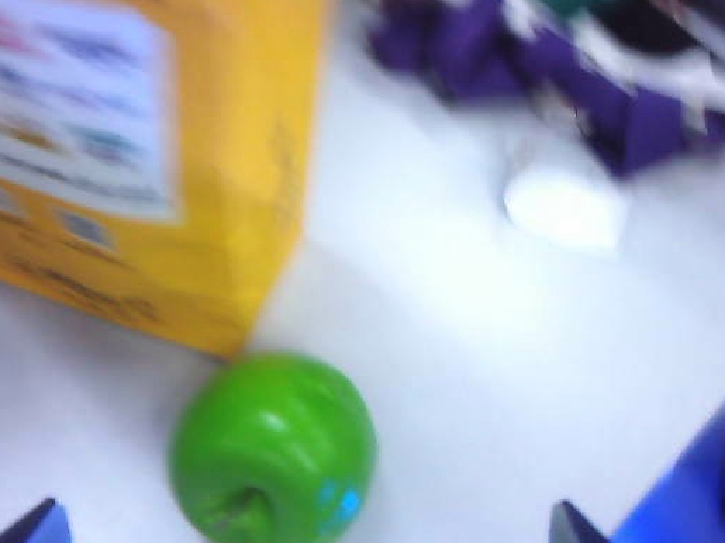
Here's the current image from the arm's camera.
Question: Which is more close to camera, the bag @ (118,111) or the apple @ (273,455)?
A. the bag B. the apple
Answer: A

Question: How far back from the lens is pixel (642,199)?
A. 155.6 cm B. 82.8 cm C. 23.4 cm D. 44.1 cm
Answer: D

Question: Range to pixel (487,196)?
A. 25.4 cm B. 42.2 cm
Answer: B

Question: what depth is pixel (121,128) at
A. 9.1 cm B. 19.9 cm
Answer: B

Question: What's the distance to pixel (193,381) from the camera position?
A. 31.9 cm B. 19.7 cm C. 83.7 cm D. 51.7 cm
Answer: A

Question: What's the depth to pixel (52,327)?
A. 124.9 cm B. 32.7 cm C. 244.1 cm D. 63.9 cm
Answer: B

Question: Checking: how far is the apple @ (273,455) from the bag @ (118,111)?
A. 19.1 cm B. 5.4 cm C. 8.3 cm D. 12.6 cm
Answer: D

